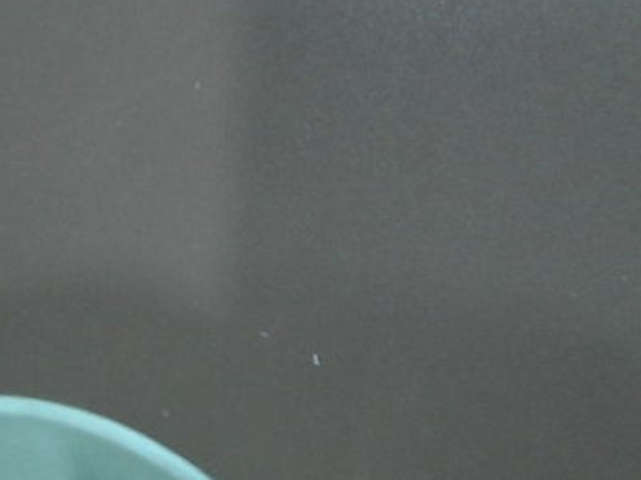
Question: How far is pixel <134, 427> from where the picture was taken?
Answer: 7.8in

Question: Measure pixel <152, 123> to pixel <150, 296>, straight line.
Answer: 1.7in

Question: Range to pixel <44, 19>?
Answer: 8.5in

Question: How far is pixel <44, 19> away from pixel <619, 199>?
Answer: 5.8in

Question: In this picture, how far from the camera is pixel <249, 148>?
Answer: 8.1in

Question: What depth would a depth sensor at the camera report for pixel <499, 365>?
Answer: 7.6in

